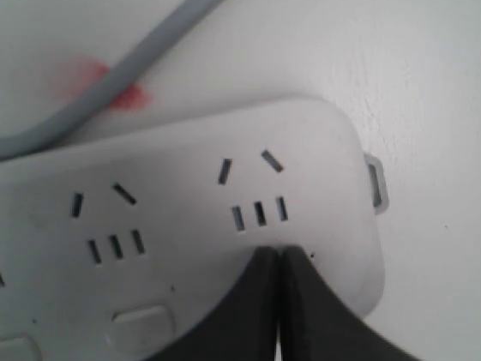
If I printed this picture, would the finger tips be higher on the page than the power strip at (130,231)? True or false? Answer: False
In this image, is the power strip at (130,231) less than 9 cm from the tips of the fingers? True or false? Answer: True
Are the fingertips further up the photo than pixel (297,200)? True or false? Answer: False
